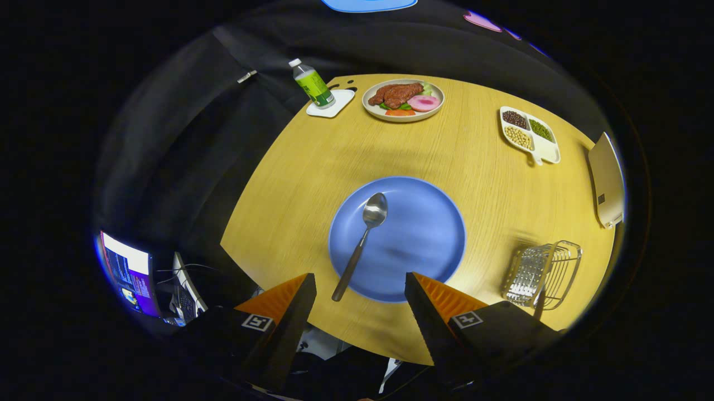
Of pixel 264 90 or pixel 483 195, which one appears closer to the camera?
pixel 483 195

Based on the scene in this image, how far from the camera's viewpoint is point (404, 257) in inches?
10.20

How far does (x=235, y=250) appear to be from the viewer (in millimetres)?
381

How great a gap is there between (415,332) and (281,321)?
0.244 meters

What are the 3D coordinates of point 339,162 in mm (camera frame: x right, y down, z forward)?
(-45, -109, 370)

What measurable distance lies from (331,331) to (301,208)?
0.927ft

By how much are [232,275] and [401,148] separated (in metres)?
1.232

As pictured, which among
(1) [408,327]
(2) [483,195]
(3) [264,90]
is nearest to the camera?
(1) [408,327]

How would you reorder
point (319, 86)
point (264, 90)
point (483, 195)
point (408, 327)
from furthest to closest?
point (264, 90) > point (319, 86) > point (483, 195) > point (408, 327)

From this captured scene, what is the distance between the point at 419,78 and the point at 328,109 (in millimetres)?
321

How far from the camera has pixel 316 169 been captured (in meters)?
0.384

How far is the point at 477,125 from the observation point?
11.87 inches

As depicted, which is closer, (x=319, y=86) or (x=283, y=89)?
(x=319, y=86)

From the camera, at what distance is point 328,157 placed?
38.6 cm

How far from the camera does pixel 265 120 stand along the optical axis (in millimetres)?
739

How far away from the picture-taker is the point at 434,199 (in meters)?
0.271

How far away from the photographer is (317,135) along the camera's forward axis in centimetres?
43.0

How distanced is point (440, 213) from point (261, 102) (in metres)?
0.958

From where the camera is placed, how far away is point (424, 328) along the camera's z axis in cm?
8.5

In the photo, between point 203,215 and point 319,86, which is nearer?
point 319,86

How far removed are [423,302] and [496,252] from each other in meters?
0.205

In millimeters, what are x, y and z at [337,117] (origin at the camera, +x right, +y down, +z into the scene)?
(-64, -280, 436)

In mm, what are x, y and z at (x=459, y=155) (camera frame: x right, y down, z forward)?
(182, -113, 292)
